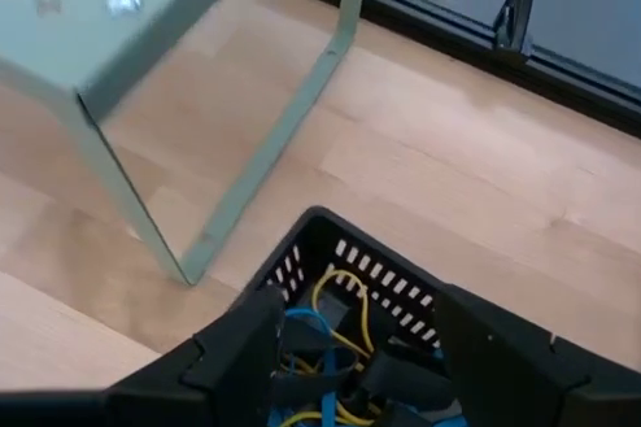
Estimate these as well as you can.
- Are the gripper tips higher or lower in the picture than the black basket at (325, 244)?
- lower
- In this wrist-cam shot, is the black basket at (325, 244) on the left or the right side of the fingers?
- left
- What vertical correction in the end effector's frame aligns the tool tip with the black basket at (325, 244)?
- down 1.0 in
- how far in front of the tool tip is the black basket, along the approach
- 3.9 in
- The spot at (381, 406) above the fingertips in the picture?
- no
